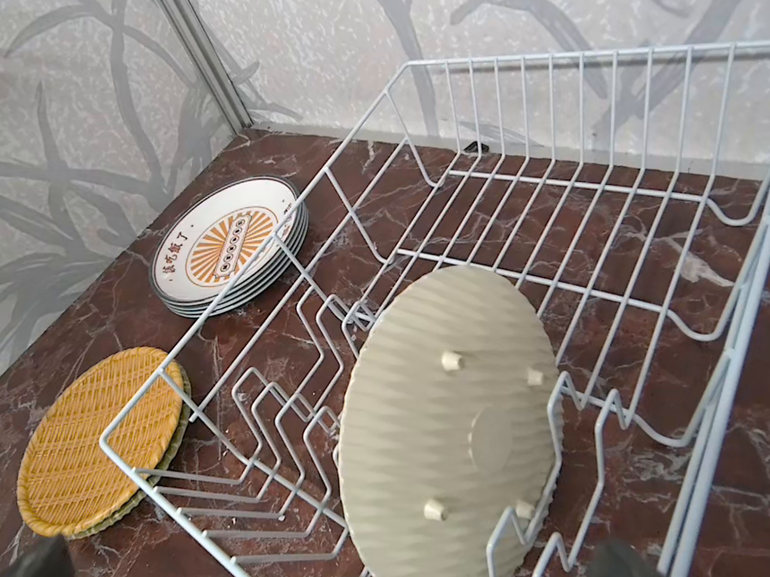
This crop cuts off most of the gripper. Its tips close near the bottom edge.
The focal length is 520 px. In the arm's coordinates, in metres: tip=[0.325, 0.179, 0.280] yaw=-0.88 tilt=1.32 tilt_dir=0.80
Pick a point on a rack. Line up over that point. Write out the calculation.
Rack: pixel (602, 425)
Where the gripper would land: below the picture
Gap right in the picture ≈ 0.088 m
Gap up in the picture ≈ 0.148 m
Picture right, in the arm's axes = (cos(yaw), sin(yaw)) = (cos(-0.88), sin(-0.88)) = (0.637, -0.771)
Picture up, in the arm's axes = (-sin(yaw), cos(yaw)) = (0.771, 0.637)
Move = gap right · picture right + gap up · picture up = 0.088 · (0.637, -0.771) + 0.148 · (0.771, 0.637) = (0.170, 0.026) m
Goal = tip + move = (0.325, 0.179) + (0.170, 0.026) = (0.495, 0.205) m
Length of the move = √(0.170² + 0.026²) = 0.172 m
Already lined up (within 0.02 m)? 0.172 ≥ 0.02, so no
